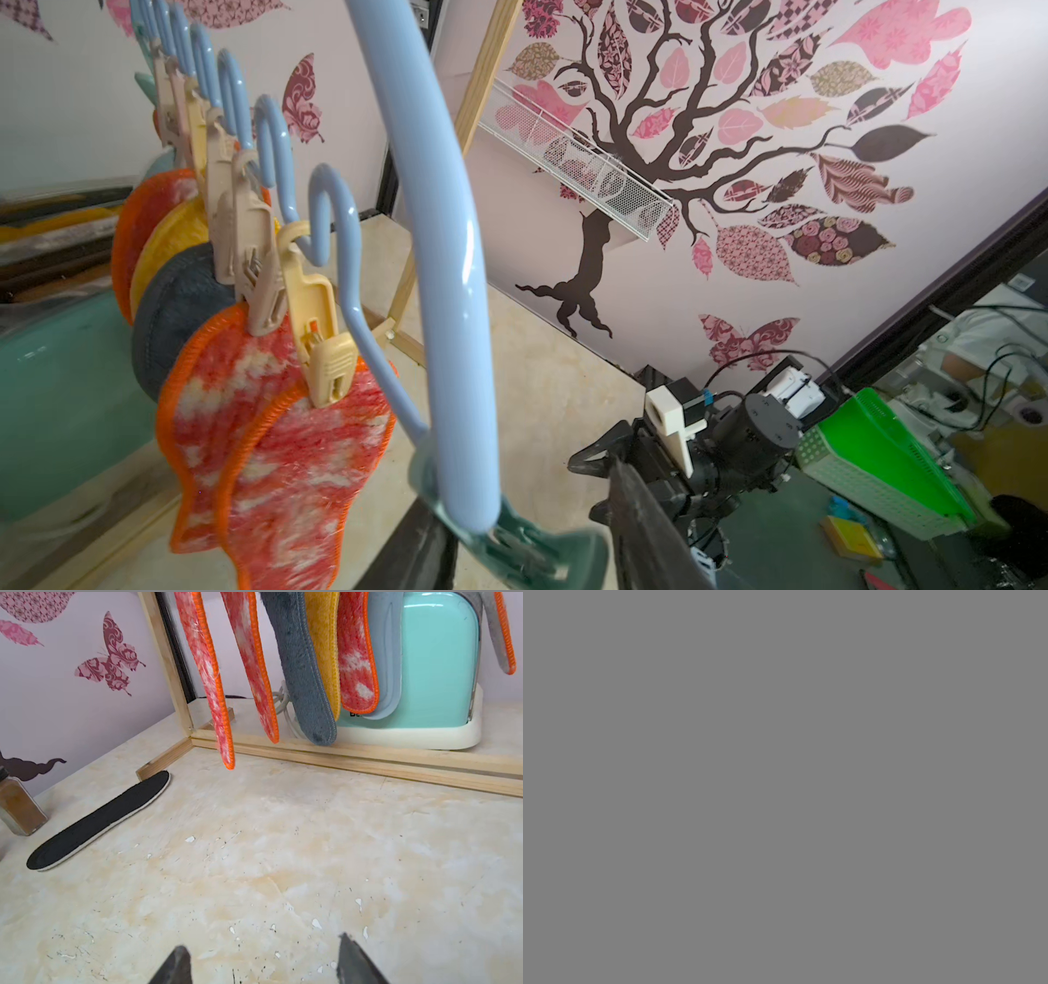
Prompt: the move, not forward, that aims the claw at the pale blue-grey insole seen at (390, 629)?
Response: Roughly 5.5 in right and 3.6 in up.

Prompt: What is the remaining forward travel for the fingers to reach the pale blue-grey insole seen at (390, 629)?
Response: About 12.5 in along the axis.

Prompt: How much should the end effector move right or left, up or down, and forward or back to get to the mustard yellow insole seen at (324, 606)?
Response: Looks like 2.2 in right, 4.3 in up and 10.8 in forward.

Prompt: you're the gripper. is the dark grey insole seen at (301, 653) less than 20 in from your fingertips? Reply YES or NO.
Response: YES.

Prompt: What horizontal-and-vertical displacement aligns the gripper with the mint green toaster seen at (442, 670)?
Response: Move 8.4 in right and 2.0 in up.

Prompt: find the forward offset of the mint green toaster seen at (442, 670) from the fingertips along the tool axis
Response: 12.6 in more.

